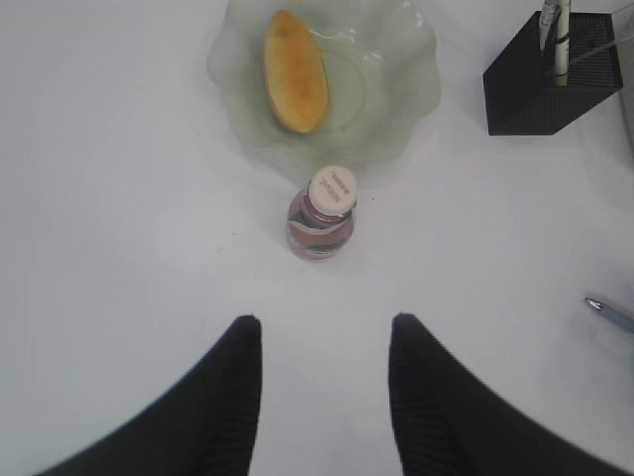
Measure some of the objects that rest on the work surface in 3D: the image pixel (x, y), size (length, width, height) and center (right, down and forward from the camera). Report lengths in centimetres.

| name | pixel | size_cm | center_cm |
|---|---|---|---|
| clear bottle | [321, 217] | [4.5, 4.5, 16.6] | [-0.1, -0.8, 39.3] |
| black box | [522, 97] | [8.1, 7.9, 10.0] | [21.9, -15.0, 47.0] |

